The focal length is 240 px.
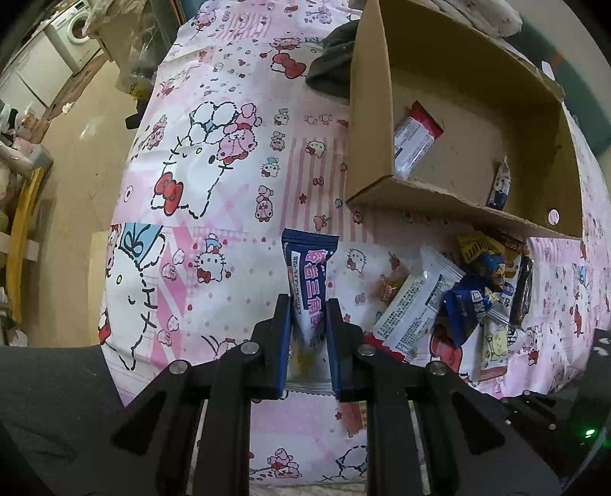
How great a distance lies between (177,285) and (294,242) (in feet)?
0.378

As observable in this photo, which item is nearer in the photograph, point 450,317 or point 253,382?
point 253,382

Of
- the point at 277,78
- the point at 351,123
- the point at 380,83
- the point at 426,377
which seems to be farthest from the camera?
the point at 277,78

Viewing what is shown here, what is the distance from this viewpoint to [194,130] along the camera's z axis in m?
0.201

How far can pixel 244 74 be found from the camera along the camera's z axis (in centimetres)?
22.3

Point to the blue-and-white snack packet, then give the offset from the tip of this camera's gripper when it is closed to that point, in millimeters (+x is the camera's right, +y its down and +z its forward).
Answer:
(307, 290), offset (1, -14, -24)

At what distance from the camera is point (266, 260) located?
0.584 ft

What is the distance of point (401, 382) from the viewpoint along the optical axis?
0.190 feet

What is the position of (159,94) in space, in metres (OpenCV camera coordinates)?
(-0.207, -0.212, 0.231)

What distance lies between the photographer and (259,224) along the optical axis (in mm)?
182

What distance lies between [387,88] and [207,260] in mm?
170

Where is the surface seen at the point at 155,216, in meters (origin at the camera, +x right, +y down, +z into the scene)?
(-0.136, -0.025, 0.179)

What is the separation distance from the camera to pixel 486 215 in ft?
0.416

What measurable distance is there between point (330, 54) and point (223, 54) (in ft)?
0.505

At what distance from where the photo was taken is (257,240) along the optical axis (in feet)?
0.590

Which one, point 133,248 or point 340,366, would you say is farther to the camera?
point 133,248

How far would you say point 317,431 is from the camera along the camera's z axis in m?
0.143

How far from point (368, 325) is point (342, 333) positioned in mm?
98
